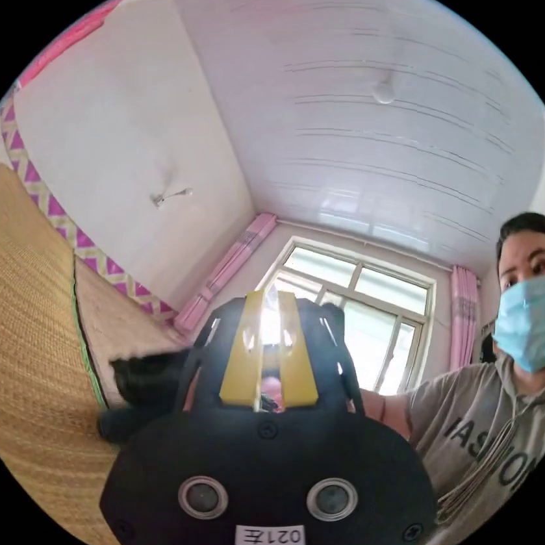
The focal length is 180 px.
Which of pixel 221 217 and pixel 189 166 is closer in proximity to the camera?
pixel 189 166

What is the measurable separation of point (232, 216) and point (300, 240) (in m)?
1.566

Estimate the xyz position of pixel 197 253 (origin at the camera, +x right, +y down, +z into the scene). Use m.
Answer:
(-1.426, -0.391, 3.331)

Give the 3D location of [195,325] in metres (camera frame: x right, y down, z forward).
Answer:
(-1.450, 0.960, 3.137)

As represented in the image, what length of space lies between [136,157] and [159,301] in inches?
92.95

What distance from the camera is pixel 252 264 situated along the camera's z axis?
3844mm

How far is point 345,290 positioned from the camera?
3378 millimetres

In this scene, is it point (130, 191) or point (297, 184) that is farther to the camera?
point (297, 184)

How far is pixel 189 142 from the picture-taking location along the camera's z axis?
237.2 centimetres

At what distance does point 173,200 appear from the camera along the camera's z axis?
8.513 ft

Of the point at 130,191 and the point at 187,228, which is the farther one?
the point at 187,228

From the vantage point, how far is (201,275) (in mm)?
3567

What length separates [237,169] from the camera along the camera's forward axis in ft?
11.243

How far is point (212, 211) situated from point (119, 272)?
1.971m

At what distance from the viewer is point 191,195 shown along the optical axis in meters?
2.825

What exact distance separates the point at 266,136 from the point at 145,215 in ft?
7.570

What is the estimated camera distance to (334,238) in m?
3.863

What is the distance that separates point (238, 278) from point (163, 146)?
274.4 centimetres

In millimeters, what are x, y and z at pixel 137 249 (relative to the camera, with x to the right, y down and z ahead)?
(-2042, -389, 2322)

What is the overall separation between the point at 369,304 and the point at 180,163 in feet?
13.358

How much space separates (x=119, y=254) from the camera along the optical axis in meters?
2.080
